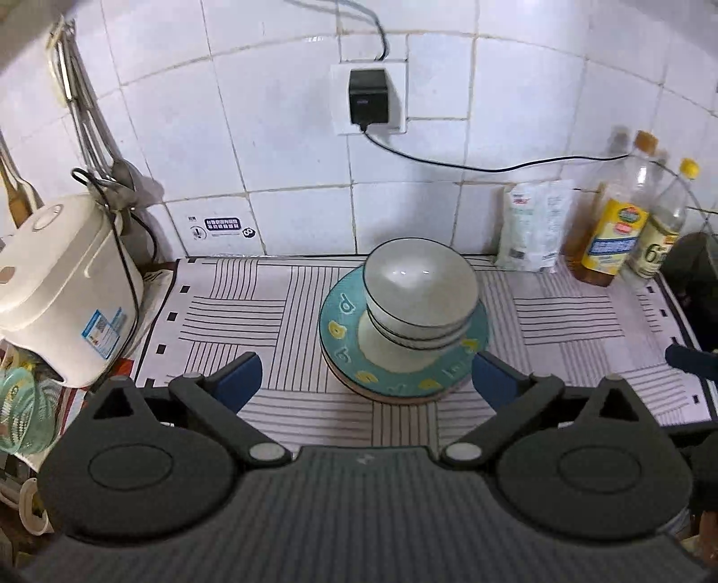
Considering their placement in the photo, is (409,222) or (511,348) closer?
(511,348)

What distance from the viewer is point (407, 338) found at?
323 mm

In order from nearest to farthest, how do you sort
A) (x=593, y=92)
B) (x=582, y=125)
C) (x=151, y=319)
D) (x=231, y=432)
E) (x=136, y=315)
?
(x=231, y=432) → (x=593, y=92) → (x=582, y=125) → (x=136, y=315) → (x=151, y=319)

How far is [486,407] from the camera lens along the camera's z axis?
35.7 cm

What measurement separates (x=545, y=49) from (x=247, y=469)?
45.5 cm

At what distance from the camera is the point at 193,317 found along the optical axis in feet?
1.511

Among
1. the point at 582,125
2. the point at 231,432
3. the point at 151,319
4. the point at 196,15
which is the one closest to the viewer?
the point at 231,432

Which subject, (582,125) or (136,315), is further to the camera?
(136,315)

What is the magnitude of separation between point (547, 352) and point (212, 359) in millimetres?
452

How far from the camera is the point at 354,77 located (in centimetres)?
29.3

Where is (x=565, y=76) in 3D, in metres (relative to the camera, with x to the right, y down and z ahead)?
(0.250, -0.255, 0.308)

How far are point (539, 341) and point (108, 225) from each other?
2.079ft

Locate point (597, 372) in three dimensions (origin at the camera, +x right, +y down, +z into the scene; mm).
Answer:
(321, 126, 373)

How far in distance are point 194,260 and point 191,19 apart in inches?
15.30

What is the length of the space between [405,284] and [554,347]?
0.806ft

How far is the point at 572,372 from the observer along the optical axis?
379 millimetres

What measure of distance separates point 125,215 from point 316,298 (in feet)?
1.090

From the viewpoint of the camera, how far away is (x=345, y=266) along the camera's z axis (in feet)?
1.698

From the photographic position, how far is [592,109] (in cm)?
33.4

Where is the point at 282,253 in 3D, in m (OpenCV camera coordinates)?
(-0.135, -0.046, 0.538)

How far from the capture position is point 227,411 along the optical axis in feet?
0.251

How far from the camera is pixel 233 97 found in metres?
0.345
